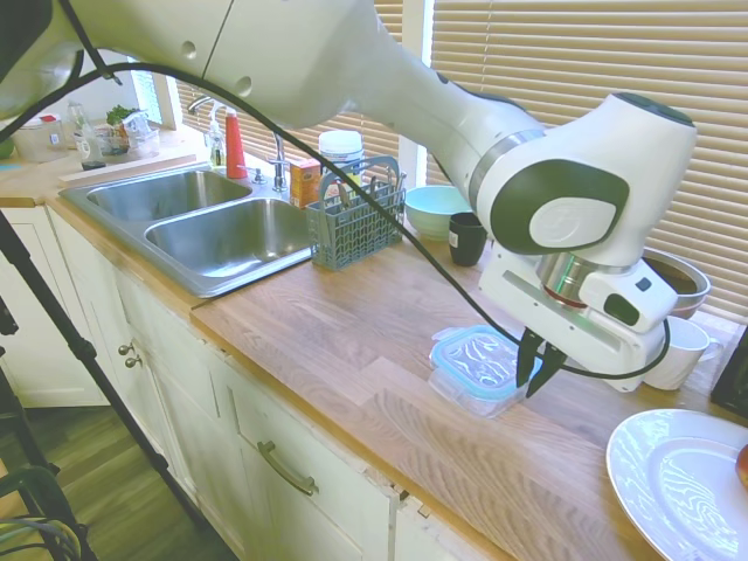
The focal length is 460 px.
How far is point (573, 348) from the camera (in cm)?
47.8
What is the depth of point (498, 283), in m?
0.530
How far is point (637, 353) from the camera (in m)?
0.419
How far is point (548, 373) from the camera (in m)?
0.523
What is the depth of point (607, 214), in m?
0.354
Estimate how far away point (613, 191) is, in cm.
34.4
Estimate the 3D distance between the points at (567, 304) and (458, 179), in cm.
16.6
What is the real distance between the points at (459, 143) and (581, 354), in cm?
24.8
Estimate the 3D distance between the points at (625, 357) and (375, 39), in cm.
35.8
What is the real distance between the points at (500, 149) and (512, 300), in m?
0.209
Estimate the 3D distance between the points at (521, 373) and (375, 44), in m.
0.413
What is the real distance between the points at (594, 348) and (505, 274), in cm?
12.1
